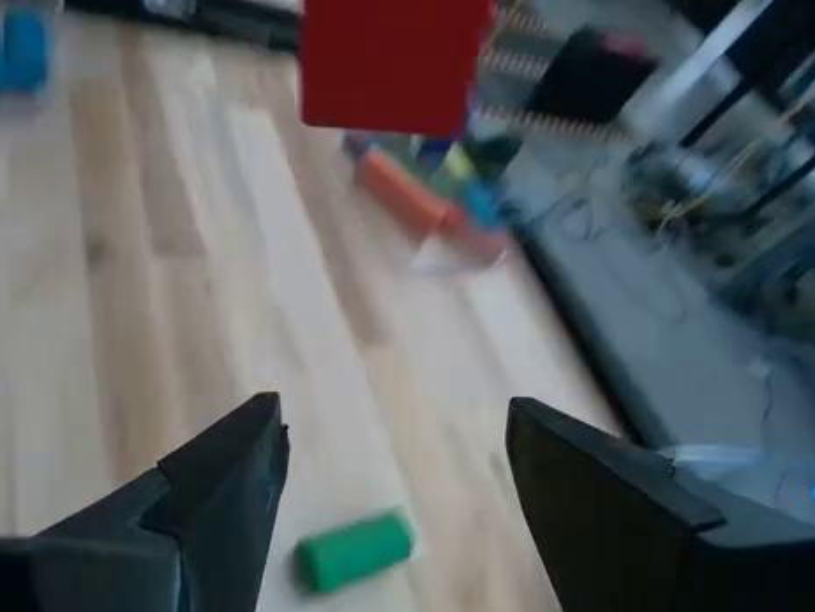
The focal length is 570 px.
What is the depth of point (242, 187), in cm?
47.7
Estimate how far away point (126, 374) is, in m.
0.340
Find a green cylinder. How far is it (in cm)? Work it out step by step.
Location: (355, 551)
Edge pixels: (291, 574), (413, 532)
Size in pixels = √((413 − 291)² + (574 − 532)²) = 129 px
Actual size ≈ 7.1 cm
Distance = focal length × actual size / size in pixels = 570 × 7.1 / 129 = 31.4 cm
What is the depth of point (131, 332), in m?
0.358
